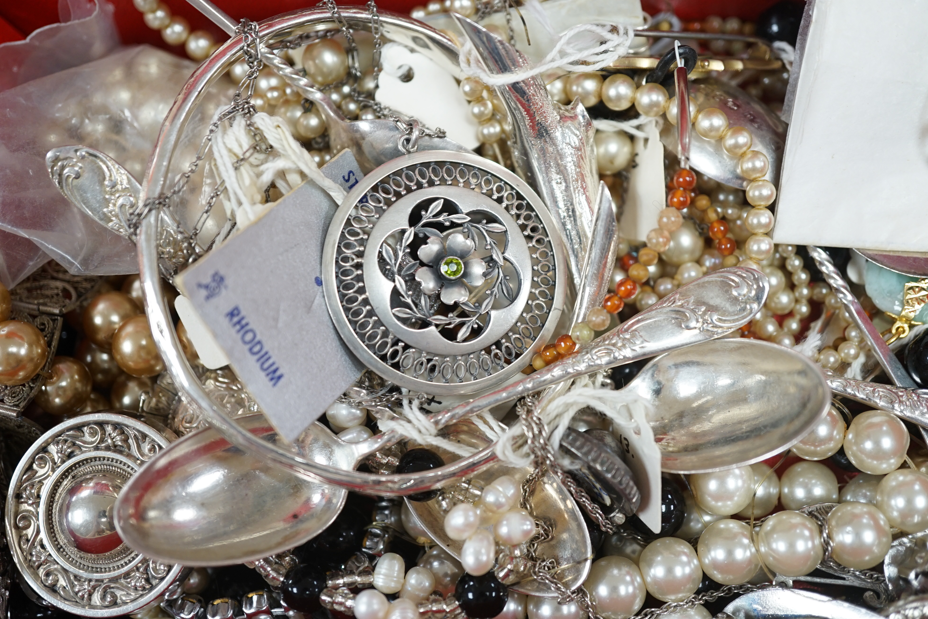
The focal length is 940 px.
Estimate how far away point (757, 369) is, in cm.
14.6
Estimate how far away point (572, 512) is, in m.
0.148
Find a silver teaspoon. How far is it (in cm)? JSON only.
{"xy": [310, 504], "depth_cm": 14.5}
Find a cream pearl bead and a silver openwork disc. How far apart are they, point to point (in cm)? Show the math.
Cream pearl bead: at (790, 544), depth ≈ 14.8 cm
Silver openwork disc: at (444, 273), depth ≈ 14.1 cm
Gap across the image ≈ 6.9 cm
Depth gap = 14.8 - 14.1 = 0.7 cm
Total distance = sqrt(gap across the image^2 + depth gap^2) = sqrt(6.9^2 + 0.7^2) = 6.9 cm
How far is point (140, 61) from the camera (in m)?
0.167
